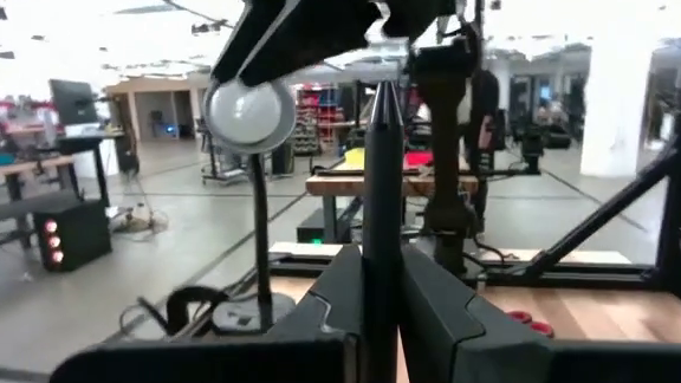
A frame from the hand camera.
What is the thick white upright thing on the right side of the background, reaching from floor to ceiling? A pillar.
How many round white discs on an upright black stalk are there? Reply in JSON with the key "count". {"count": 1}
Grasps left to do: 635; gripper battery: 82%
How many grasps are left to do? 635 grasps.
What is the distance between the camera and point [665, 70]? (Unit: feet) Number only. 13.5
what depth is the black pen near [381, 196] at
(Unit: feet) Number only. 0.3
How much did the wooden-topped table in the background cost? Can't tell from the photo.
